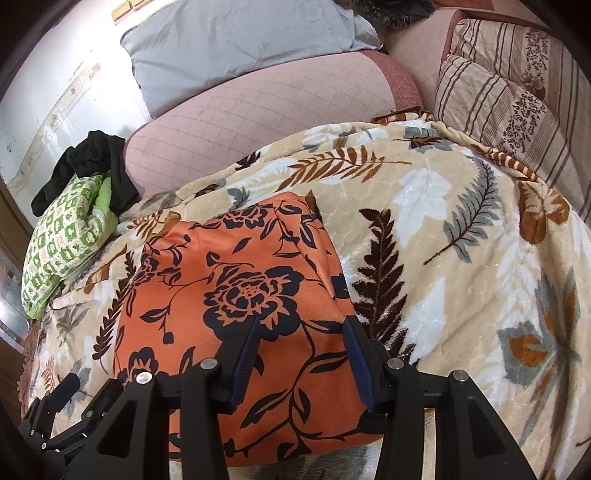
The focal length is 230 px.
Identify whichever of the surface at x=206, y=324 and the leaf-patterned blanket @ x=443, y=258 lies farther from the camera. The leaf-patterned blanket @ x=443, y=258.
